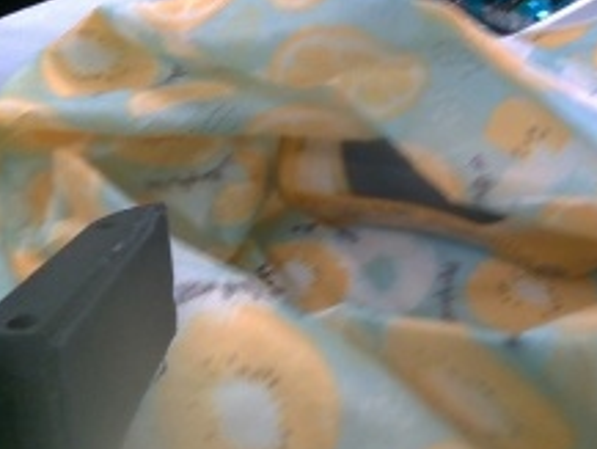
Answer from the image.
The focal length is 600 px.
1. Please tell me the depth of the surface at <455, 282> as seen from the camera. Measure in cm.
22.6
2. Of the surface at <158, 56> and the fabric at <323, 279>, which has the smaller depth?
surface at <158, 56>
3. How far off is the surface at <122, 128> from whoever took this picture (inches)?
8.2
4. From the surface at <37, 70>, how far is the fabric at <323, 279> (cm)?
12.9
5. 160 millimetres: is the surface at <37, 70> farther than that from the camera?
Yes
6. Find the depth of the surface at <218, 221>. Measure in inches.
9.4
